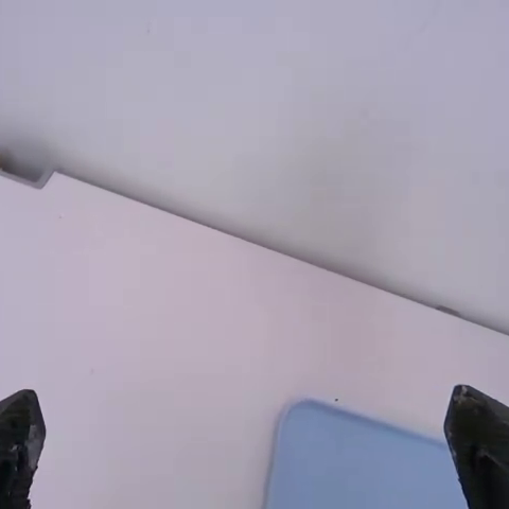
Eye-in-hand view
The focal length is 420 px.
1. Give the along-axis distance from the fingertip plane to the blue tray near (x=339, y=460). In inches, please.
8.2
2. For the fingers to point straight at the blue tray, how much horizontal and vertical travel is needed in inches? Use signs: + is left and up.
-3.7, -11.0
